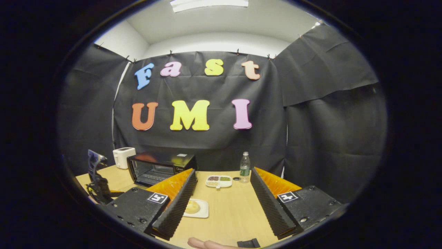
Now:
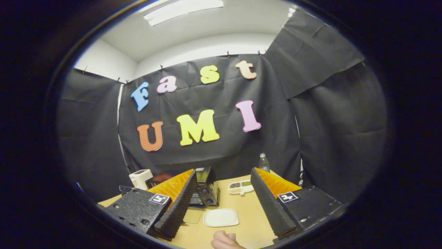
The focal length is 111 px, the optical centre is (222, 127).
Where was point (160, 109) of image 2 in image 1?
[158, 91]
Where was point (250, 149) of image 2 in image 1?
[236, 147]
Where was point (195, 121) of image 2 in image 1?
[189, 109]
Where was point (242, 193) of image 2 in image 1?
[218, 187]
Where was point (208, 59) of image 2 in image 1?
[216, 52]
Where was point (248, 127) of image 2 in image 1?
[239, 124]
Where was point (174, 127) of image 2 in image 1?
[168, 111]
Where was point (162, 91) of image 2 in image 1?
[165, 74]
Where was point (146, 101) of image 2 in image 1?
[147, 81]
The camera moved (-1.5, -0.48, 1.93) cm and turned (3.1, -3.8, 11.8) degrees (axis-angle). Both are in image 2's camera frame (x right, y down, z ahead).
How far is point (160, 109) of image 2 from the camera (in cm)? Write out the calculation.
Match in image 1: (158, 91)
Lens distortion: too large to triangulate
Estimated depth ~ 95.2 cm
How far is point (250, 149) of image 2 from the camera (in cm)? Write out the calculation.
Match in image 1: (236, 147)
Lens distortion: too large to triangulate
Estimated depth ~ 89.5 cm
